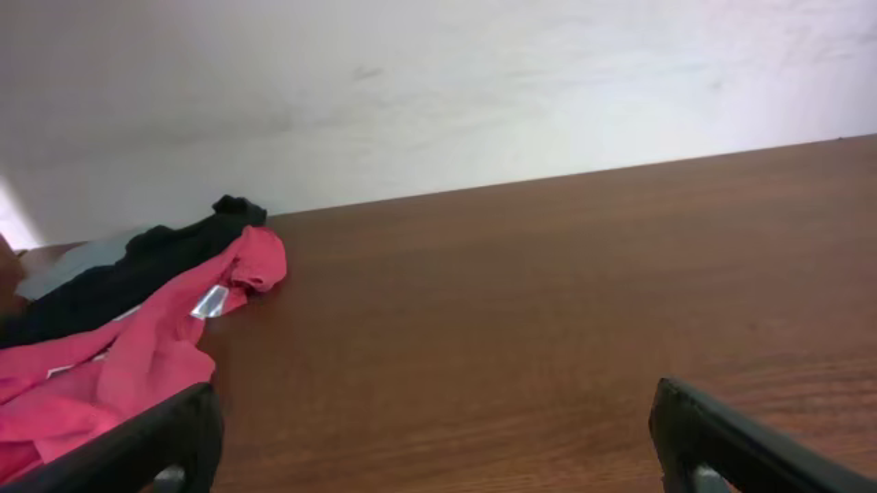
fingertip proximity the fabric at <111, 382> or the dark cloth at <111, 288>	the fabric
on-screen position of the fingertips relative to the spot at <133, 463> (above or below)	above
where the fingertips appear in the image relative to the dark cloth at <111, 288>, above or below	below
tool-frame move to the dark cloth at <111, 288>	30.7 cm left, 14.4 cm down, 28.1 cm forward
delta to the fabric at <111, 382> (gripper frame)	19.0 cm left, 11.1 cm down, 12.3 cm forward
